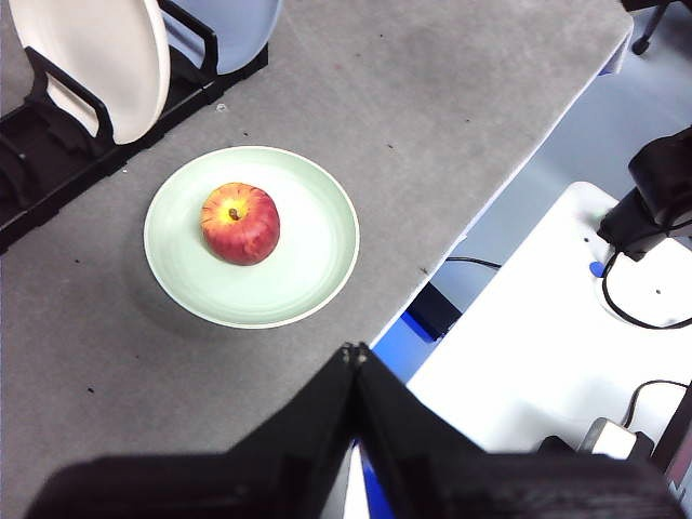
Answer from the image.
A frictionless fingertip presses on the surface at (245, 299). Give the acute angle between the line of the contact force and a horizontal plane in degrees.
89

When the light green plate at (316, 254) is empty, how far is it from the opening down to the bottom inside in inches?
0.7

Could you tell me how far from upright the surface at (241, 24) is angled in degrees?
38

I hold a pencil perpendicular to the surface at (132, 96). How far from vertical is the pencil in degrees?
57

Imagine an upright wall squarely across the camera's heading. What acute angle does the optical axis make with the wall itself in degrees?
28

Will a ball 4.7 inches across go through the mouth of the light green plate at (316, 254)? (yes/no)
Yes.

